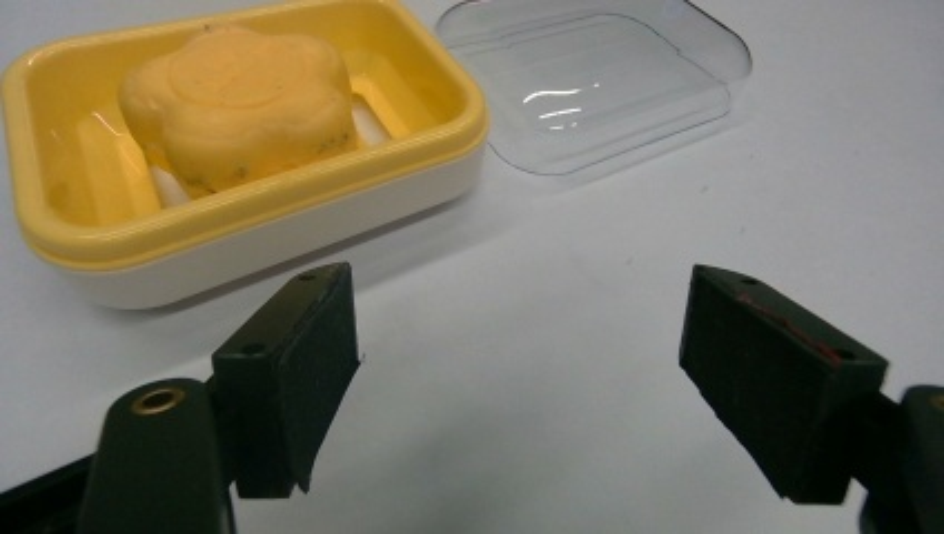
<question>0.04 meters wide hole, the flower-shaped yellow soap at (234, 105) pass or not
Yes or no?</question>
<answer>no</answer>
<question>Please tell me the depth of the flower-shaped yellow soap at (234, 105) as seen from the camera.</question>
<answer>12.6 centimeters</answer>
